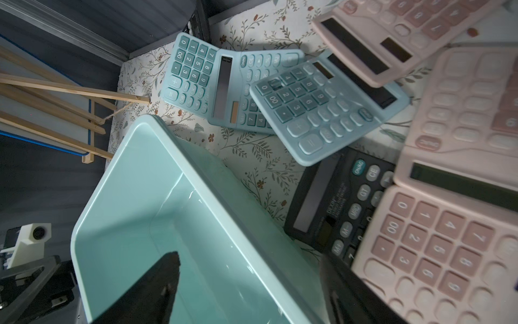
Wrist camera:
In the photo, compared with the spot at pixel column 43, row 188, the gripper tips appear lower.
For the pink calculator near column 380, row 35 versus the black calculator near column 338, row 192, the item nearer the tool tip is the black calculator.
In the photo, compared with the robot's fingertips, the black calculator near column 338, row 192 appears higher.
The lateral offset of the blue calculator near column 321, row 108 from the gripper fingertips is 7.7 cm to the right.
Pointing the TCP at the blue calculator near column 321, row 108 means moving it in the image up.
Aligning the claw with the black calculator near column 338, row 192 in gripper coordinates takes 10.2 cm to the right and 4.1 cm down.
